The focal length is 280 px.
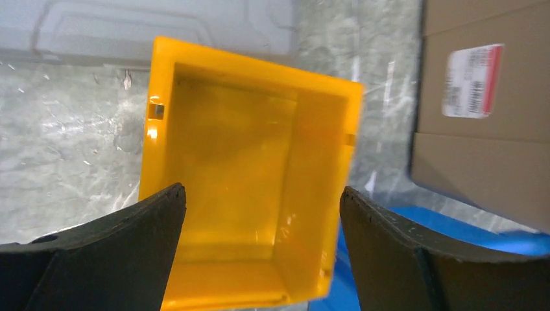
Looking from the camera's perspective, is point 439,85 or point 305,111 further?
point 439,85

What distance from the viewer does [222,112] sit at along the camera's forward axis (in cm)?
19.8

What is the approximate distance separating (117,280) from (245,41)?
143mm

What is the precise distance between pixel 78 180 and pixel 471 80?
306mm

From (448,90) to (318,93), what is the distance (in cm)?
14.5

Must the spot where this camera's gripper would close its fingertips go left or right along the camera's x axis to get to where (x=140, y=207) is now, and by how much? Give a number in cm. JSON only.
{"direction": "left", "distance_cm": 4.5}

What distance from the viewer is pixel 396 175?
0.293 metres

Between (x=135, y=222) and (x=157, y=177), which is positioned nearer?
(x=135, y=222)

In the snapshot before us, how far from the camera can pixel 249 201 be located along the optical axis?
0.729ft

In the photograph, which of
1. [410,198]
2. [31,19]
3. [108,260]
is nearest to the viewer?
[108,260]

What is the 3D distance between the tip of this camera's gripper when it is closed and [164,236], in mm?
53

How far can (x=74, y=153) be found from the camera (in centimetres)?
18.9

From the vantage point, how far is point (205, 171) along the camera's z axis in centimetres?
20.4

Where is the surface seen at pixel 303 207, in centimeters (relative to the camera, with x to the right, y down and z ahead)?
(2.1, 3.6, 20.3)

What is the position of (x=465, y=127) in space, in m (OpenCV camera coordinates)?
(0.158, -0.024, 0.229)

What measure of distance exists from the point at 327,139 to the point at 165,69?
0.105m

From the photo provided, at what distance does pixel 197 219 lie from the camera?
209mm

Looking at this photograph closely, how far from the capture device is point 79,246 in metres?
0.069

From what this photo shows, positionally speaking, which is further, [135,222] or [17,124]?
[17,124]

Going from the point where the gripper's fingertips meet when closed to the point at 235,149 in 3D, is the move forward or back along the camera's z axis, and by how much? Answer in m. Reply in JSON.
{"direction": "forward", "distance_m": 0.060}

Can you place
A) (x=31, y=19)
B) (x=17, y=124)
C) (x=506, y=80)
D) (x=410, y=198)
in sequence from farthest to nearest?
(x=410, y=198), (x=506, y=80), (x=17, y=124), (x=31, y=19)

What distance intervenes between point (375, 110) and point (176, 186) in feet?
0.679

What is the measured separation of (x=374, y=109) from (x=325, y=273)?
16.4 centimetres

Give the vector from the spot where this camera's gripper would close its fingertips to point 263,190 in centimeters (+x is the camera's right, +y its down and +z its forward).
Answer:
(-0.3, 0.9, 7.5)

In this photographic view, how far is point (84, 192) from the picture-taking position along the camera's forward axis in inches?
7.70

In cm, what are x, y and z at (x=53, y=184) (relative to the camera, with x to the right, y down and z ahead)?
(-15.0, 1.9, 18.8)

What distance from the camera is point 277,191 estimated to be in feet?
0.751
